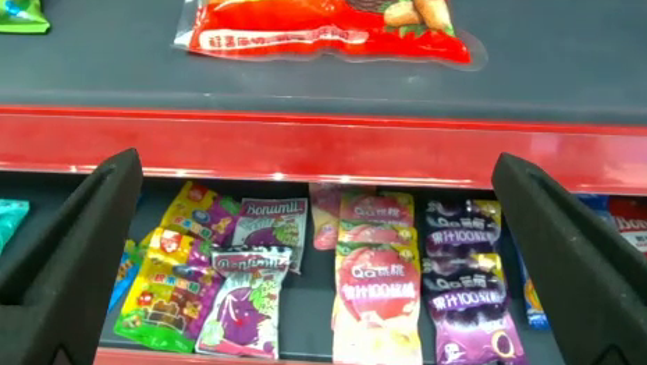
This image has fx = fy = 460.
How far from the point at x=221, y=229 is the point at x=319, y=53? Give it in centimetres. 44.1 cm.
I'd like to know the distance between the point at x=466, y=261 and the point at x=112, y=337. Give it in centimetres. 49.7 cm.
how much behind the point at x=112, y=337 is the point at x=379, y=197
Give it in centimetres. 14.5 cm.
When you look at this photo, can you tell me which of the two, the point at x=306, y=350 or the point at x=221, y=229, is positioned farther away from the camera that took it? The point at x=221, y=229.
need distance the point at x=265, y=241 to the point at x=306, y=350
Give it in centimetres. 16.4 cm.
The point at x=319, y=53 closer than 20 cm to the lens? No.
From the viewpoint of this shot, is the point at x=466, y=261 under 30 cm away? No.
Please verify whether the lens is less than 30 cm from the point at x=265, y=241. No.
